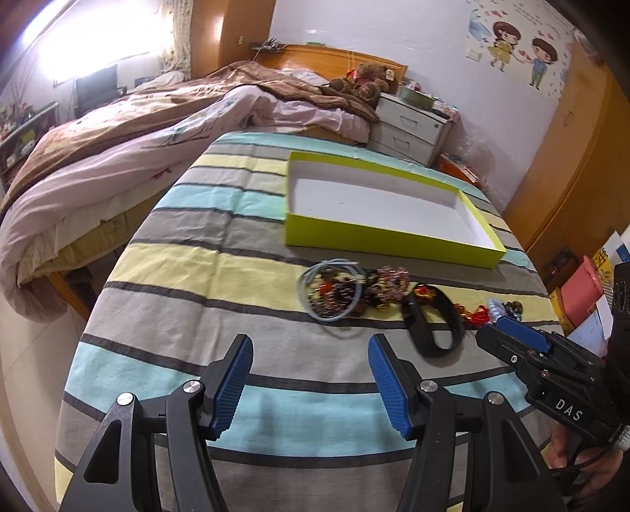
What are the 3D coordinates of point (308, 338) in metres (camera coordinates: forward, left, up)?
(0.164, 0.002, -0.043)

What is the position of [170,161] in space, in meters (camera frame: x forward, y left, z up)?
(0.488, 0.362, 0.291)

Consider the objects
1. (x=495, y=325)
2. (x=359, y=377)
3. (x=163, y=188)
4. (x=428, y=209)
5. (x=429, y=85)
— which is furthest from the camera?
(x=429, y=85)

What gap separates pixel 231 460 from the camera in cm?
10.1

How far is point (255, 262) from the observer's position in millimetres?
196

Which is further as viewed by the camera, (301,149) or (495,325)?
(301,149)

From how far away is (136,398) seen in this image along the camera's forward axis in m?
0.062

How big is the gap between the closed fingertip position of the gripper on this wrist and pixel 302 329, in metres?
0.038

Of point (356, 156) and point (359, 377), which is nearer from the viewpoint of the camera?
point (359, 377)

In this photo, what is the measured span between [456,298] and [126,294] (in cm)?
30.0

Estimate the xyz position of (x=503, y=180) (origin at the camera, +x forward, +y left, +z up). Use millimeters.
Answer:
(1182, -1319, 654)

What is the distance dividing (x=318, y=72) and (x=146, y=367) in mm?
2170

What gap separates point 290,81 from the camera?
1.045 meters

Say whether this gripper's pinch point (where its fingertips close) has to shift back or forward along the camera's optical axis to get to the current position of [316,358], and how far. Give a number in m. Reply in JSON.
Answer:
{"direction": "forward", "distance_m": 0.025}

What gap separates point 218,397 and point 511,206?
5.850ft

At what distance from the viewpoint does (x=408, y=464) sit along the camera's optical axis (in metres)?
0.112

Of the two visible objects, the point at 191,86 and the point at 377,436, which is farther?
the point at 191,86

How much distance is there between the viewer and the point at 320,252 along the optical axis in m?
0.218

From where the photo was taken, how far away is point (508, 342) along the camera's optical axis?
119 millimetres

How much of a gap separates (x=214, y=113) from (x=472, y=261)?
0.702 m

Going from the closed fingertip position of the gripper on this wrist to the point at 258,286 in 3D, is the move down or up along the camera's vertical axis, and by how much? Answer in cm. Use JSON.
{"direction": "up", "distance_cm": 2.7}

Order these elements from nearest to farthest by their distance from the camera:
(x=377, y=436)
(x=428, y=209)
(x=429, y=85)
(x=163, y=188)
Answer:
1. (x=377, y=436)
2. (x=428, y=209)
3. (x=163, y=188)
4. (x=429, y=85)

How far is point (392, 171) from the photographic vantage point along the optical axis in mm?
314

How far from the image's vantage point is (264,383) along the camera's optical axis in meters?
0.138

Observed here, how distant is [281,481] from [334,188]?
0.993ft

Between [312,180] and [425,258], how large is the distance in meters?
0.171

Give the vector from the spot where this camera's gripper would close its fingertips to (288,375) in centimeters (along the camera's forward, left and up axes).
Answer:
(1.4, 1.5, -2.9)
